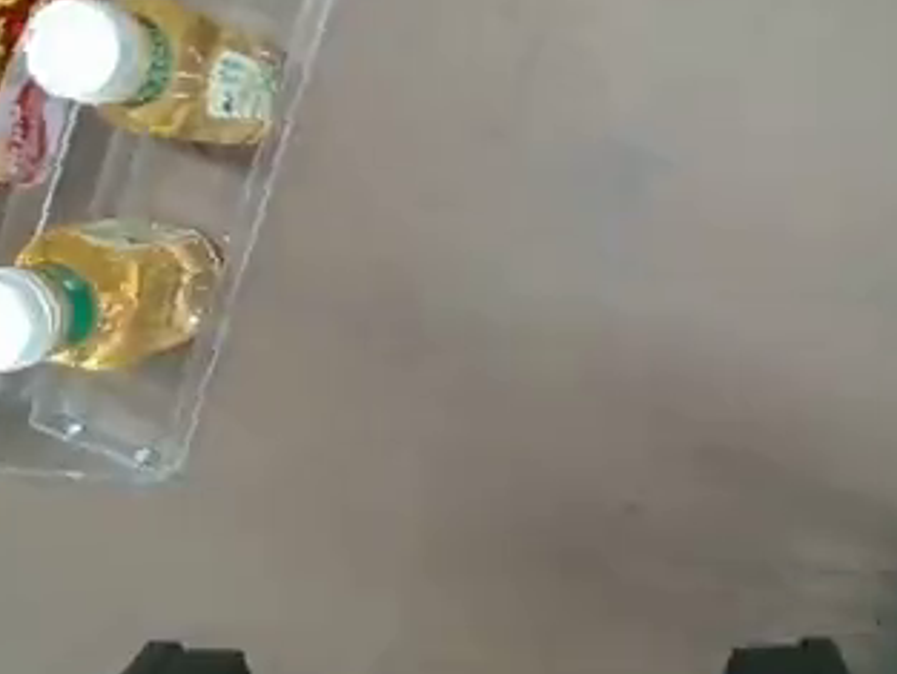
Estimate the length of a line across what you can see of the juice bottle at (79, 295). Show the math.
Real span ≈ 6.6 cm
Opposite edges: (78, 225), (82, 368)
Apparent span = √((82 − 78)² + (368 − 225)²) = 143 px
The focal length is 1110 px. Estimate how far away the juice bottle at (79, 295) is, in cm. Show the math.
Depth = focal length × real span ÷ apparent span = 1110 × 6.6 ÷ 143 = 51.2 cm
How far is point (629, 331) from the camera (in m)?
0.57
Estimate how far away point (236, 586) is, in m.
0.61
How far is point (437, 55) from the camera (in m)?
0.57
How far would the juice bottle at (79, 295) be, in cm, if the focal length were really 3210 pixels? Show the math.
Depth = focal length × real span ÷ apparent span = 3210 × 6.6 ÷ 143 = 148.2 cm
